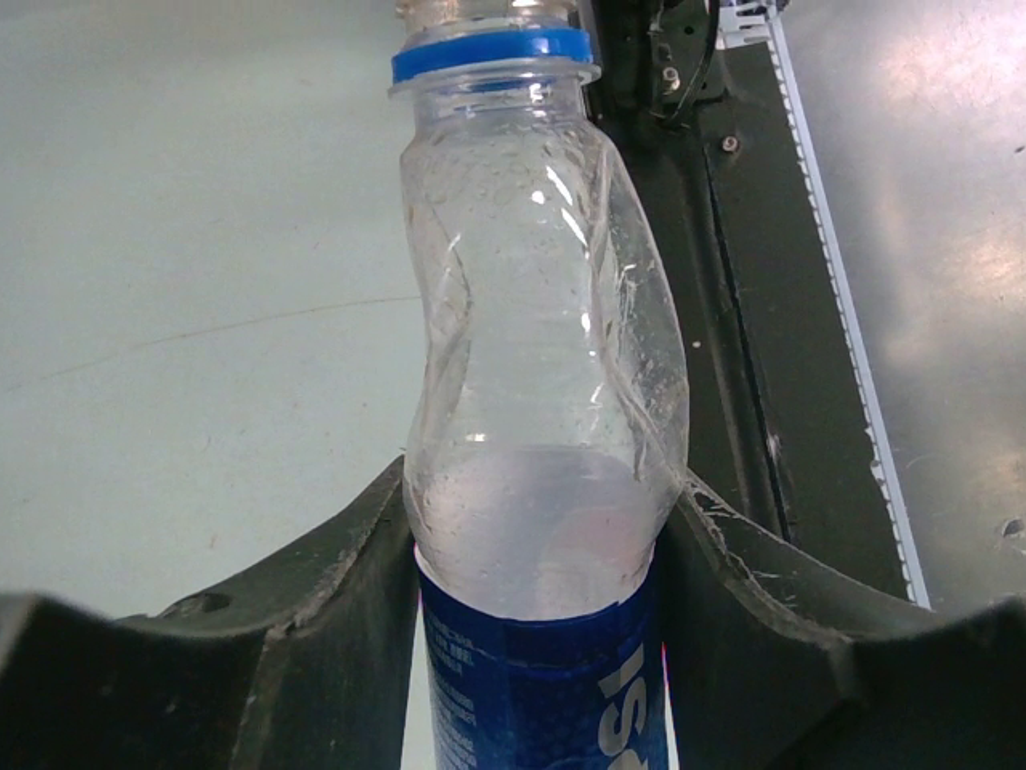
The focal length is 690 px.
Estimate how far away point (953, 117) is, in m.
0.435
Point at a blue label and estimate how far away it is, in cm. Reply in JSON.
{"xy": [549, 685], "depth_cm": 10.2}
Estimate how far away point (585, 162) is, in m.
0.102
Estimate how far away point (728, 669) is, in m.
0.079
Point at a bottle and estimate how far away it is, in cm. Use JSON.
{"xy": [549, 433], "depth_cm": 9.6}
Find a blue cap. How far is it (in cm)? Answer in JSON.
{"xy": [510, 44], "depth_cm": 9.5}
